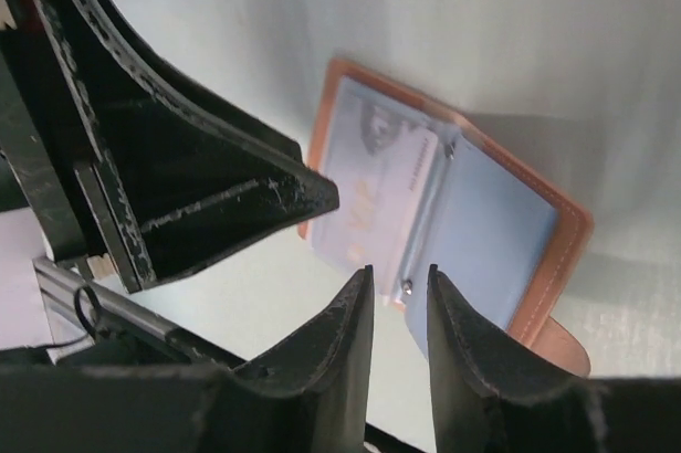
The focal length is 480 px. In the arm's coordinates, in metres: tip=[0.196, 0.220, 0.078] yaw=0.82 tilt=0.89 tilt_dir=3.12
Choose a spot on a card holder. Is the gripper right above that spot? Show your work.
Card holder: at (447, 206)
Spot straight below the gripper: (502, 231)
Offset right in the picture ~ -0.028 m
Offset up in the picture ~ 0.007 m
Picture right, in the arm's axes = (cos(yaw), sin(yaw)) = (cos(0.82), sin(0.82)) = (0.682, 0.731)
Picture up, in the arm's axes = (-sin(yaw), cos(yaw)) = (-0.731, 0.682)
Move = offset right * picture right + offset up * picture up = -0.028 * (0.682, 0.731) + 0.007 * (-0.731, 0.682) = (-0.024, -0.016) m
Target = tip + move = (0.196, 0.220) + (-0.024, -0.016) = (0.172, 0.204) m
Distance to move = sqrt((-0.024)**2 + (-0.016)**2) = 0.029 m
Lined up (within 0.02 m)? 0.029 >= 0.02, so no
